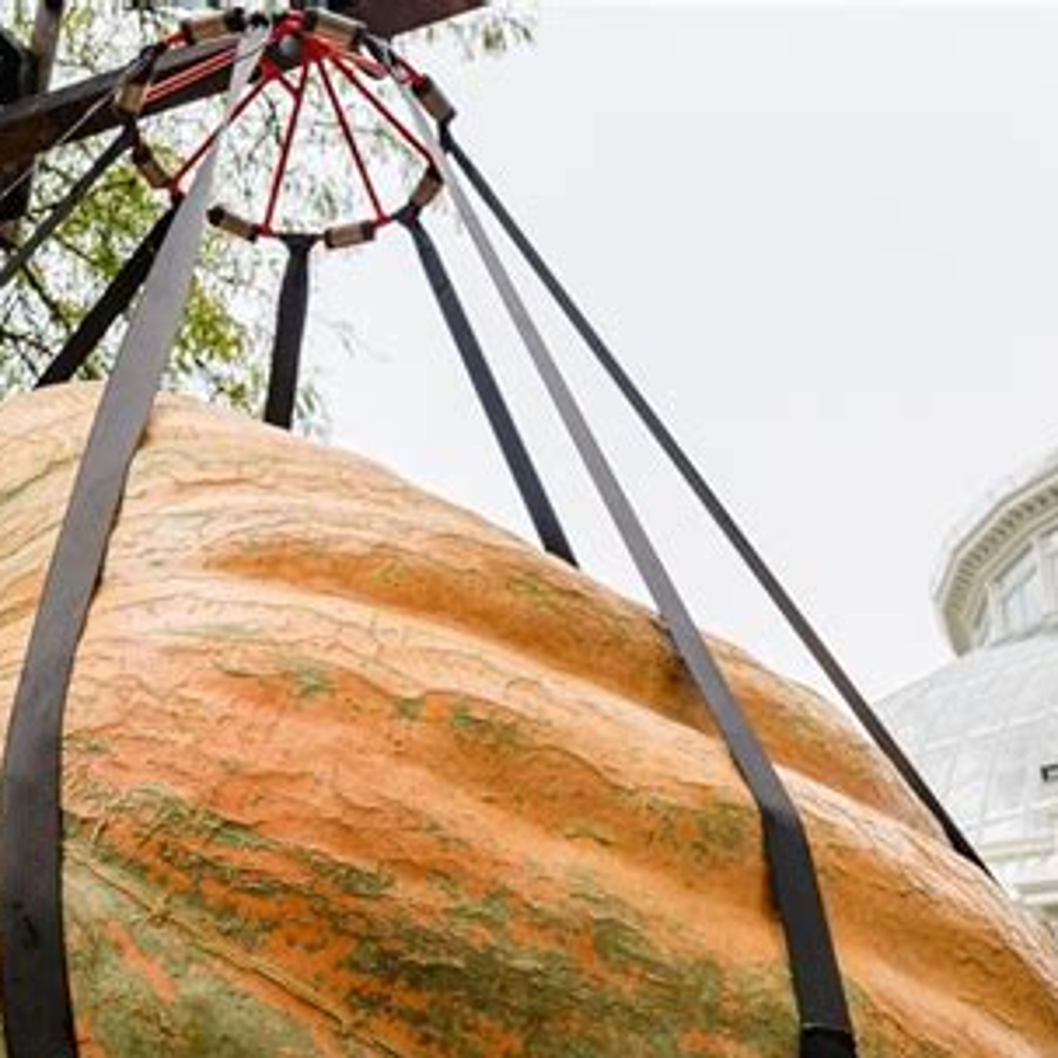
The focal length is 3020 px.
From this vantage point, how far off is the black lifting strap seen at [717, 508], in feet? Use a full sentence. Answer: The distance from the camera to the black lifting strap seen at [717, 508] comes out to 14.0 feet.
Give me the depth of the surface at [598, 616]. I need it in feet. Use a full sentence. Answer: The estimated depth of the surface at [598, 616] from the camera is 12.0 feet.
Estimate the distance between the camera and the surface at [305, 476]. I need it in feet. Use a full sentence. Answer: By my estimate, the surface at [305, 476] is 12.3 feet from the camera.
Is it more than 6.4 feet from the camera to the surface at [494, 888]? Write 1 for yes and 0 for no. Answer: 1
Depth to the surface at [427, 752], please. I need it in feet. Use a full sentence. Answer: The z-distance from the camera to the surface at [427, 752] is 10.8 feet.
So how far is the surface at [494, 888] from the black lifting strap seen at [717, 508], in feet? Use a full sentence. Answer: Going straight from the surface at [494, 888] to the black lifting strap seen at [717, 508] covers 3.9 feet.
